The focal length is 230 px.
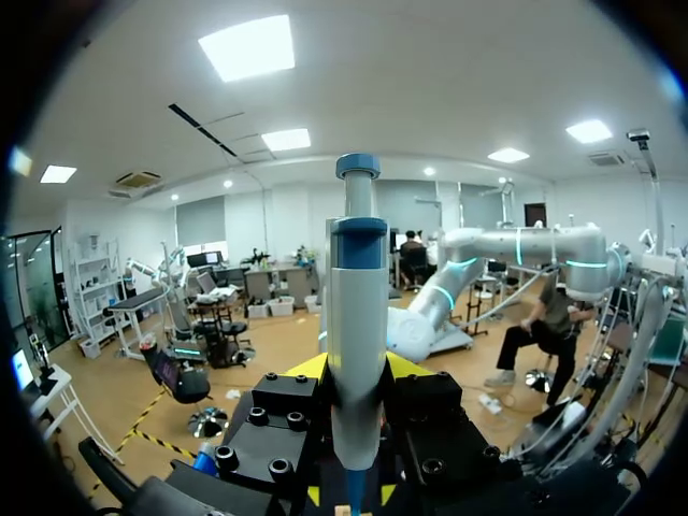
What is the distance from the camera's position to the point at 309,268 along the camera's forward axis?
154.30 inches

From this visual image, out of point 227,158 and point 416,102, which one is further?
point 227,158

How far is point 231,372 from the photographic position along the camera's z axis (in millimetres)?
1968

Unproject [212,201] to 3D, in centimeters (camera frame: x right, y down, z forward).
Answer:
(-358.5, -170.2, 474.2)

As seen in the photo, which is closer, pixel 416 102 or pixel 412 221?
pixel 416 102

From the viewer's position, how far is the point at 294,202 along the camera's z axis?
4.93m

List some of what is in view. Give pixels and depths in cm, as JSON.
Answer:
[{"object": "evenly lit pipette", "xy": [355, 312], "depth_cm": 8.6}]

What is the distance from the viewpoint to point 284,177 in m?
4.30

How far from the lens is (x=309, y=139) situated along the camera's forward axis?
8.785 ft

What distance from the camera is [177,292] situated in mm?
2187

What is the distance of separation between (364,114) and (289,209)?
10.633 feet

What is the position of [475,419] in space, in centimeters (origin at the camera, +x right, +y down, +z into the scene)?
(86.0, 107.6, 120.3)

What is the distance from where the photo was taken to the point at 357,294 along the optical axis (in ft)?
0.28

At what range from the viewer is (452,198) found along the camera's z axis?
5617 millimetres

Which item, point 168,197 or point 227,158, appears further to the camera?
point 168,197

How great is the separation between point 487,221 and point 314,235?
4.87 m

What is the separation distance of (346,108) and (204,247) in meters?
4.85

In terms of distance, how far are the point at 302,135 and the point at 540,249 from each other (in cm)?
291.4
